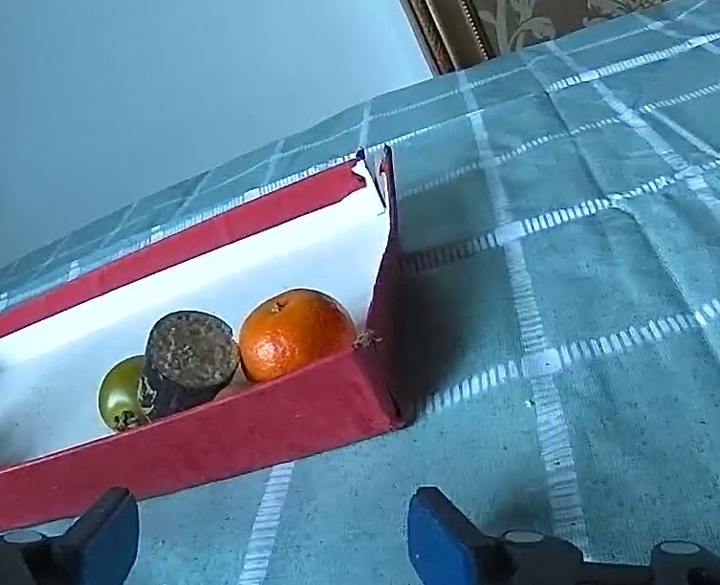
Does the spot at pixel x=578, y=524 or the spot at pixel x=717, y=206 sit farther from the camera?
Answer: spot at pixel x=717, y=206
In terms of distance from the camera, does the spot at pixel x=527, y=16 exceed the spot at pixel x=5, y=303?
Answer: Yes.
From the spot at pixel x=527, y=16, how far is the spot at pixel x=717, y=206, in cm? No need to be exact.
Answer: 68
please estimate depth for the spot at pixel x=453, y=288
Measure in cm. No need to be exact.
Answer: 30
